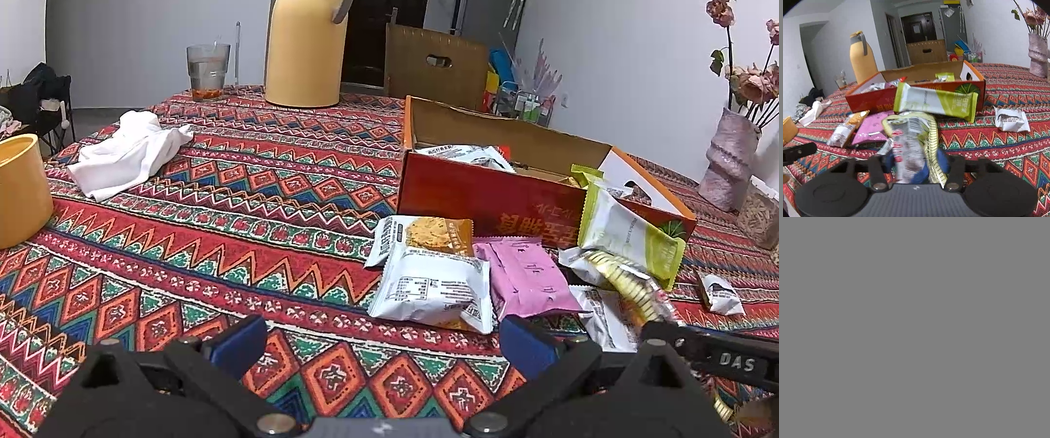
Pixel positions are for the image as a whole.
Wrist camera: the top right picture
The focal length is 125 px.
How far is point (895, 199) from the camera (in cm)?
4.7
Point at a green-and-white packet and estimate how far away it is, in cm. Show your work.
Location: (933, 102)
Edge pixels: (895, 96), (976, 107)
Span in pixels = sqrt((976 - 895)^2 + (107 - 96)^2) = 82 px
Physical span ≈ 15.2 cm
Depth = focal length * physical span / span in pixels = 125 * 15.2 / 82 = 23.2 cm
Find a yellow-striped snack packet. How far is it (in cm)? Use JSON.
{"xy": [910, 133], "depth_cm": 14.1}
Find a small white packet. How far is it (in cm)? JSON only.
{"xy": [1011, 120], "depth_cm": 16.6}
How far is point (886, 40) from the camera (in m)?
2.666
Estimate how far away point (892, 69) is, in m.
0.439
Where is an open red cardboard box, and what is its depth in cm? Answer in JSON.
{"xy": [869, 102], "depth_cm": 26.9}
